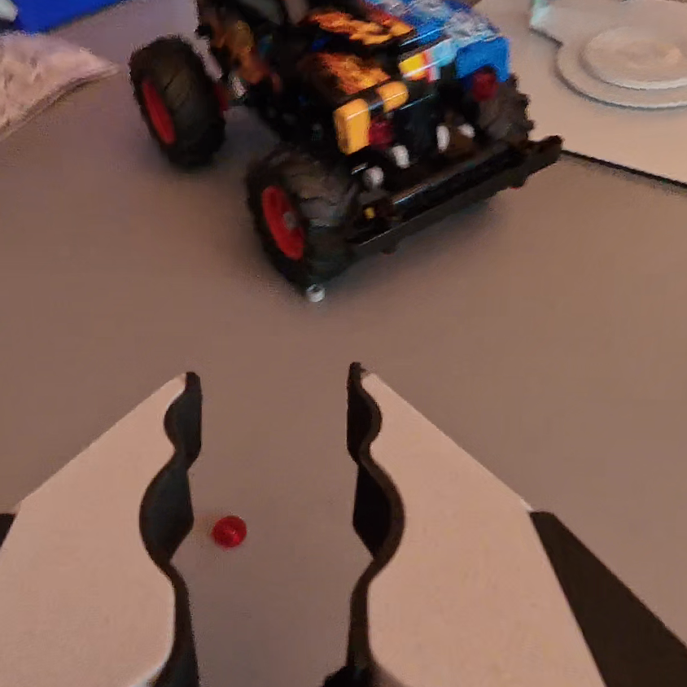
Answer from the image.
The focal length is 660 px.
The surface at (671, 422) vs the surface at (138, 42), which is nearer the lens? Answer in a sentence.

Between the surface at (138, 42) and the surface at (671, 422), the nearer to the camera turns out to be the surface at (671, 422).

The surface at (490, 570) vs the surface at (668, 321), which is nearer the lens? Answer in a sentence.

Between the surface at (668, 321) and the surface at (490, 570), the nearer to the camera turns out to be the surface at (490, 570).

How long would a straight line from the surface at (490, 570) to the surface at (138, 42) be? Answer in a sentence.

Measured in 3D, the distance from the surface at (490, 570) to the surface at (138, 42) is 46.2cm.

